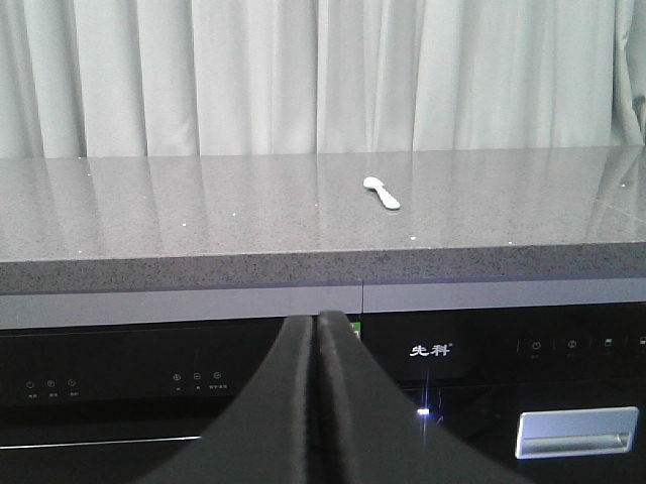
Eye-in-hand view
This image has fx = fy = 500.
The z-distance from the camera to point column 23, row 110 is 46.2in.
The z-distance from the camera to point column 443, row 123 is 46.1in.
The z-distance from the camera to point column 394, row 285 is 23.7in.
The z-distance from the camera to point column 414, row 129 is 46.5in.
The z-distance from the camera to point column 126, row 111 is 45.0in.
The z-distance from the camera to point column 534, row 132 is 47.3in.
